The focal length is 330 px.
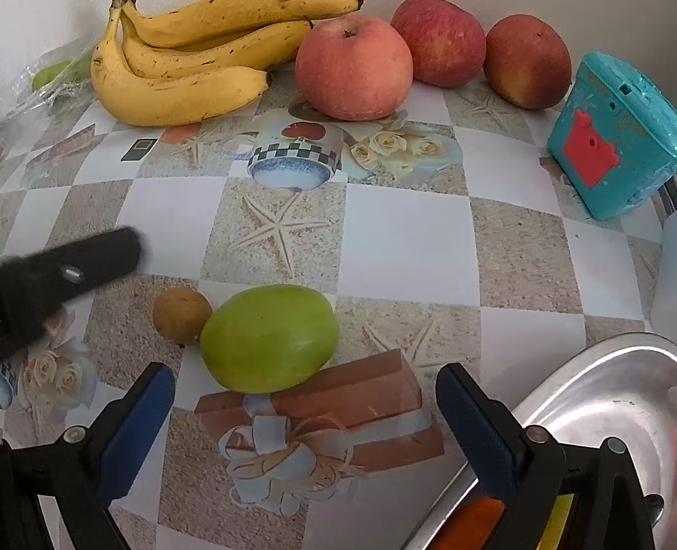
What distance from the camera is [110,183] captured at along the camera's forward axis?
172 mm

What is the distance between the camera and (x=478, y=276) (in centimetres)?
14.5

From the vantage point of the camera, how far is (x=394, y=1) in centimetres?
21.2

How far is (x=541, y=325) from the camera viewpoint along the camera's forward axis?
135 millimetres

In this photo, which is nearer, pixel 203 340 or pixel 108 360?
pixel 203 340

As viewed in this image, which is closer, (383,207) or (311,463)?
(311,463)

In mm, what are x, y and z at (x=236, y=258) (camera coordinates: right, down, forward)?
(-48, -8, 150)

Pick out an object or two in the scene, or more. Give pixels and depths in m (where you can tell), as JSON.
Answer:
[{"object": "small brown round fruit", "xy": [182, 314], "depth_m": 0.119}, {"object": "green mango-like fruit", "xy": [270, 337], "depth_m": 0.101}, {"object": "steel bowl", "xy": [625, 420]}]

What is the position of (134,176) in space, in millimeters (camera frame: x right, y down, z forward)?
(-128, -64, 172)

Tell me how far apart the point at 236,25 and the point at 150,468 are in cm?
27.9

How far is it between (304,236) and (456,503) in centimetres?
12.9

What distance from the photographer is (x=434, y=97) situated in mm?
203

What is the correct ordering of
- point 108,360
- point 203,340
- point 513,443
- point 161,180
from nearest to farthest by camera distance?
point 513,443
point 203,340
point 108,360
point 161,180

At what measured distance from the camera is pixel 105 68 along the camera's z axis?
0.167 meters

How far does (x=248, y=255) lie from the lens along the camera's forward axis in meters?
0.150

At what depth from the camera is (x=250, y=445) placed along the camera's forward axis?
0.117 meters

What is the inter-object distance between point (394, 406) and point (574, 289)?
116 mm

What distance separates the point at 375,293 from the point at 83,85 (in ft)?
1.060
